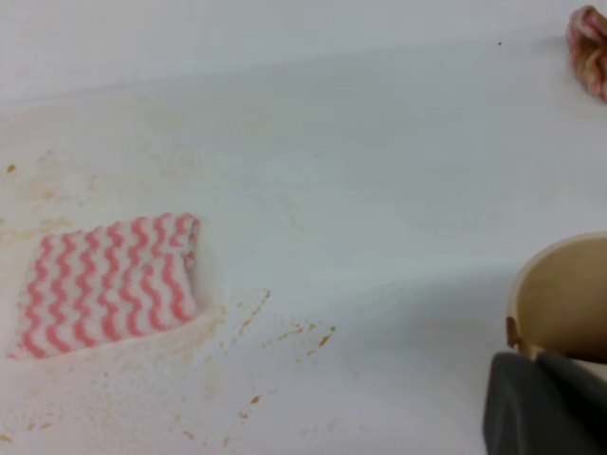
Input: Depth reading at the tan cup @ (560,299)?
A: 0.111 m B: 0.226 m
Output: B
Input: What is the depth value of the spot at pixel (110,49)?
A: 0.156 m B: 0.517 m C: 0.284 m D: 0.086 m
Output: B
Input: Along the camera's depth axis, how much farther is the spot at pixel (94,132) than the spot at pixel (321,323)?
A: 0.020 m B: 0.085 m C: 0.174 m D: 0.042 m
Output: C
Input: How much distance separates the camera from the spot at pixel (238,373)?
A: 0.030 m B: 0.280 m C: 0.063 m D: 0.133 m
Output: B
